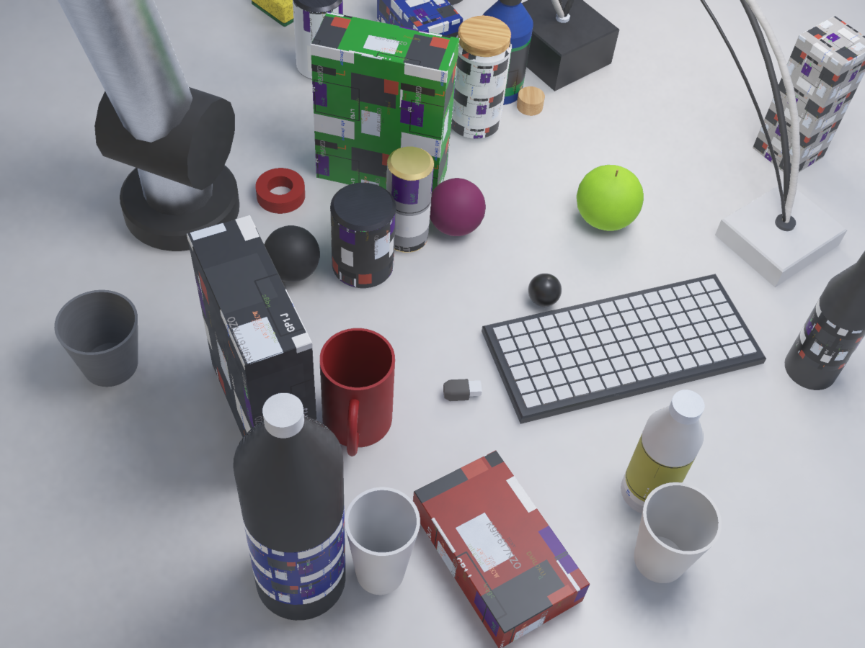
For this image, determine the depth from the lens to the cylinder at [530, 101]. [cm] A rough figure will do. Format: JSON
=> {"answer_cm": 144}
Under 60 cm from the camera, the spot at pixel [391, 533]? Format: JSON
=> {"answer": false}
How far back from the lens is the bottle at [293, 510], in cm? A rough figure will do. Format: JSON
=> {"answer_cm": 83}
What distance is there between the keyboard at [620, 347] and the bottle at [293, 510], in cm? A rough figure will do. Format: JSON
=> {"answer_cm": 51}
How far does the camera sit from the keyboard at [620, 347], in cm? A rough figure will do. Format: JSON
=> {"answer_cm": 121}
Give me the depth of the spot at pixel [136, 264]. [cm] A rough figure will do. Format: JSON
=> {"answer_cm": 126}
